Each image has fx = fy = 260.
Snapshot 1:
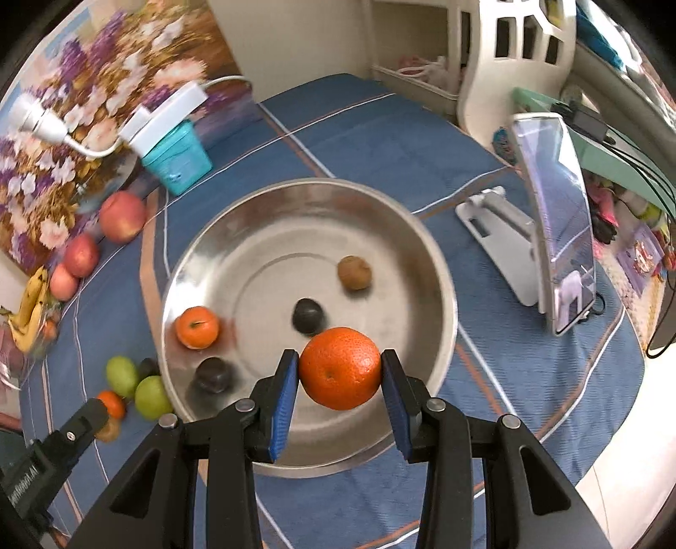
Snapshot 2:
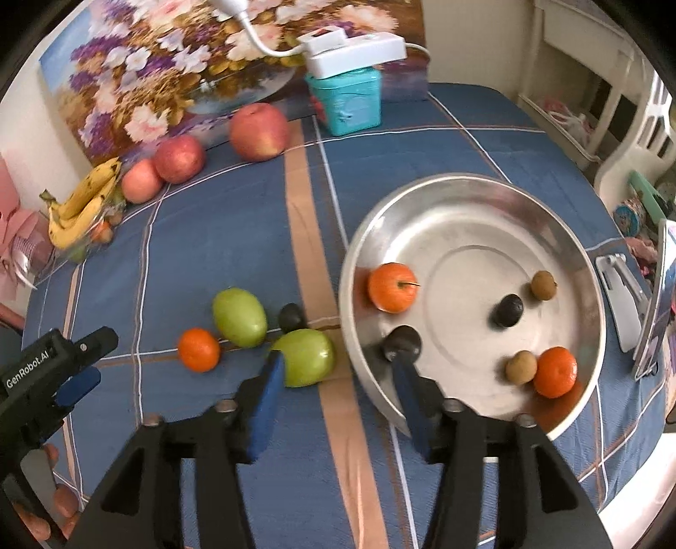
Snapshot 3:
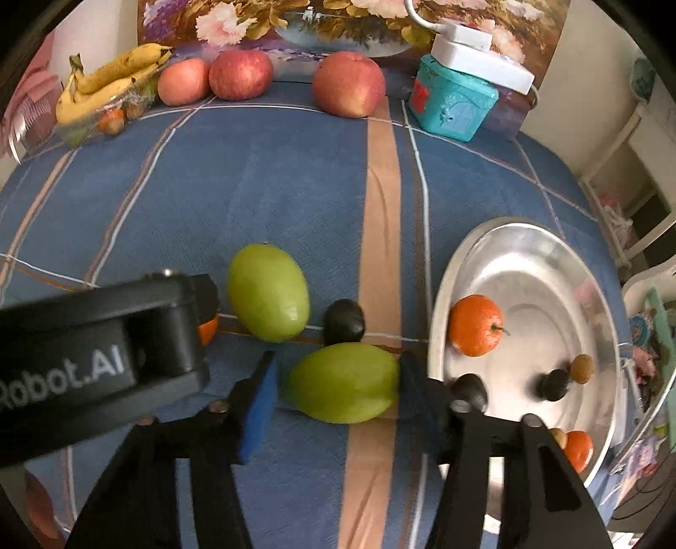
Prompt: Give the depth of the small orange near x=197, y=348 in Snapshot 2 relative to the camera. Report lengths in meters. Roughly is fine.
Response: Maybe 0.18 m.

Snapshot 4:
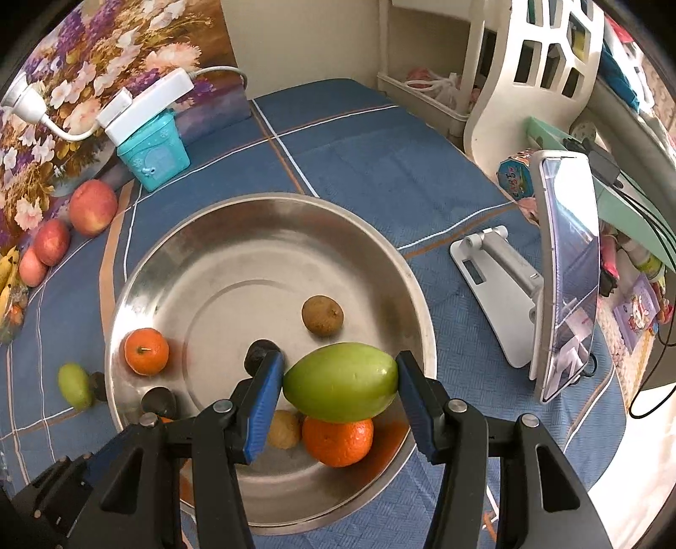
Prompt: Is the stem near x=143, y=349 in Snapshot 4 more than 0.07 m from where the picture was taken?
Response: yes

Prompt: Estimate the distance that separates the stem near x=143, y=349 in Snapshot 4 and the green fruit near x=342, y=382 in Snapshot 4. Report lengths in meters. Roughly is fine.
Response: The distance is about 0.15 m.

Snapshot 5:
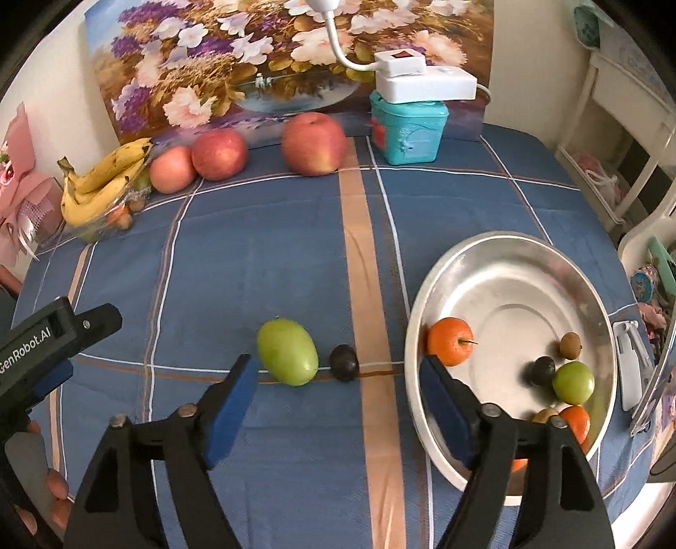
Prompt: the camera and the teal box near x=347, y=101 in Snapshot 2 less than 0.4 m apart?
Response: yes

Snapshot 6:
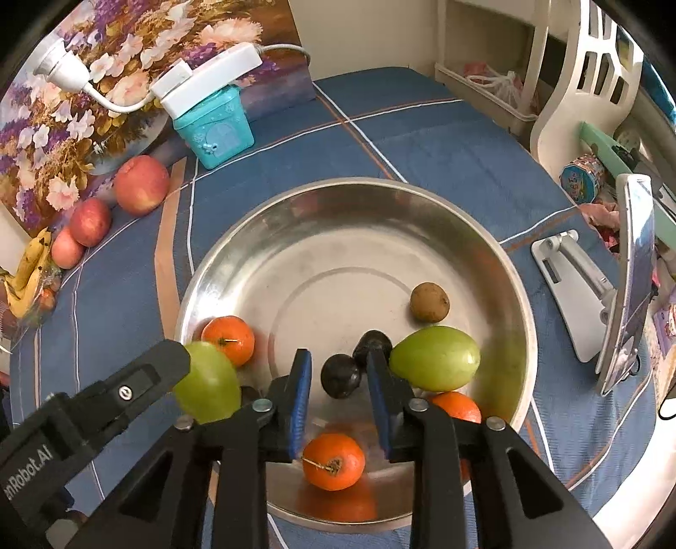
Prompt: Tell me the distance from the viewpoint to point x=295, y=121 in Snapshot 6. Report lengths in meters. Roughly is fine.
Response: I'd estimate 0.28 m.

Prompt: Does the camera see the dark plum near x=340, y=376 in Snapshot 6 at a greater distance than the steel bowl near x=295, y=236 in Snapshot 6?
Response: no

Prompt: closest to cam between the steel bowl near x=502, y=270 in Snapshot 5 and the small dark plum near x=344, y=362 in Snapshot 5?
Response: The small dark plum is in front.

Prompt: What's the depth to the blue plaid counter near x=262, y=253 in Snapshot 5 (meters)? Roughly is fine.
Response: That's 0.24 m.

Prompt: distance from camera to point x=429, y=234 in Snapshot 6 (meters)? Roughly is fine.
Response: 0.18 m.

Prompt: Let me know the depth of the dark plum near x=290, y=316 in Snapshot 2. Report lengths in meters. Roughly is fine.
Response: Its depth is about 0.19 m.

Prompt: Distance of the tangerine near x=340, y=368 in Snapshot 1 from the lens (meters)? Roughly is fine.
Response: 0.11 m from the camera.

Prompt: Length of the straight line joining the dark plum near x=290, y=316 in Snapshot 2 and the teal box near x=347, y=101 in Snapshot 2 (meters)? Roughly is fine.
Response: Roughly 0.25 m in a straight line.

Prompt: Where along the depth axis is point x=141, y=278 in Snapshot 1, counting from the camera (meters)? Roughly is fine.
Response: Roughly 0.25 m from the viewpoint.

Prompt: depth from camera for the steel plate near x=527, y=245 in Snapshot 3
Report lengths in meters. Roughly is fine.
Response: 0.17 m.

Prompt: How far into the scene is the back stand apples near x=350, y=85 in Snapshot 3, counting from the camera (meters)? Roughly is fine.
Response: The back stand apples near x=350, y=85 in Snapshot 3 sits about 0.19 m away.

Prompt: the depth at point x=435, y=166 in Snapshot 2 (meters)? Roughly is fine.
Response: It's about 0.25 m away.

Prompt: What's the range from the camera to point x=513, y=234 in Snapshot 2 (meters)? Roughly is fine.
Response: That's 0.21 m.

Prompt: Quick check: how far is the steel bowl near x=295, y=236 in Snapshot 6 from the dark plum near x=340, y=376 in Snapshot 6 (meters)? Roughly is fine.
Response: Around 0.11 m, point to point.

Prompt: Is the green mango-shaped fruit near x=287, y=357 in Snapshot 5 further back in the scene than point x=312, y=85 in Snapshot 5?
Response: no

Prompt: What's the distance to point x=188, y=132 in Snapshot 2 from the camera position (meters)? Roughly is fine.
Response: Depth: 0.30 m.

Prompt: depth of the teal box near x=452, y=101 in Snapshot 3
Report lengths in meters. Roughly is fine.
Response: Estimated at 0.20 m.

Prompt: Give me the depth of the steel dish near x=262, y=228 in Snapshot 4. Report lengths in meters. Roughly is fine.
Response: The depth is 0.20 m.

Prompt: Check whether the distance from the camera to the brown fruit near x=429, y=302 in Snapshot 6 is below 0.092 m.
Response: no

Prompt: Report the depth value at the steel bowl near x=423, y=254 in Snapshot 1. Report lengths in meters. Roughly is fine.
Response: Roughly 0.18 m.

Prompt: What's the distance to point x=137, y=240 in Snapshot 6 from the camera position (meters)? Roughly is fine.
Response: Around 0.24 m.

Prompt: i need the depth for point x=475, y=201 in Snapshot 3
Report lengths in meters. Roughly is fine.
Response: About 0.20 m.

